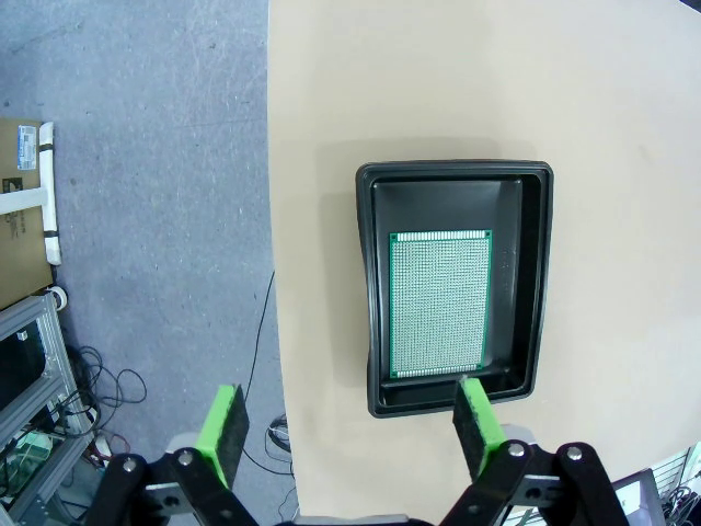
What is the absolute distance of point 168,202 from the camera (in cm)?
115.1

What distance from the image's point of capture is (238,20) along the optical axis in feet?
3.338

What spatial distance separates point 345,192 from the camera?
268 millimetres

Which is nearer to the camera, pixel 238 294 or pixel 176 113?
pixel 176 113

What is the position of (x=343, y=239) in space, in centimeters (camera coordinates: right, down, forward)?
(0.0, -2.2, 27.6)

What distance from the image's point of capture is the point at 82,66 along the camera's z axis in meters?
1.000

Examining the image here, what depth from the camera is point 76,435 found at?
121.3 centimetres

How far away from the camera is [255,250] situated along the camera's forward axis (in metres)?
1.215

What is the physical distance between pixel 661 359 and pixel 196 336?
1278mm

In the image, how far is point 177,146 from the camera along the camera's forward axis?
110.7cm

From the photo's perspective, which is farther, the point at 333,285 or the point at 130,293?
the point at 130,293

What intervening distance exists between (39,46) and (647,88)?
1.682 m

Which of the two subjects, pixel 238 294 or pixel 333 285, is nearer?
pixel 333 285

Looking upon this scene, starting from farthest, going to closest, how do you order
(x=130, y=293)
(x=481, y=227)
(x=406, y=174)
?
(x=130, y=293)
(x=481, y=227)
(x=406, y=174)

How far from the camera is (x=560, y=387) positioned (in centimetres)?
33.5

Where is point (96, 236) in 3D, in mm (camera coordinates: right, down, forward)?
(-836, -118, 1158)

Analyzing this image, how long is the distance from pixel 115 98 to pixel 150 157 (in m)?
0.248

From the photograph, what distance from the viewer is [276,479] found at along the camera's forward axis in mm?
1450

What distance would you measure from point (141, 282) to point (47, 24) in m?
1.056

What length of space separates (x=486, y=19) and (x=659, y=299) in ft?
1.093

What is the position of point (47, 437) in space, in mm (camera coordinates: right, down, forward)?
(-1241, 697, 1218)

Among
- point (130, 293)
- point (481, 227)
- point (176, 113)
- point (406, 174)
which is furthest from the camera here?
point (130, 293)

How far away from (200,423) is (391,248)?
136.8 centimetres
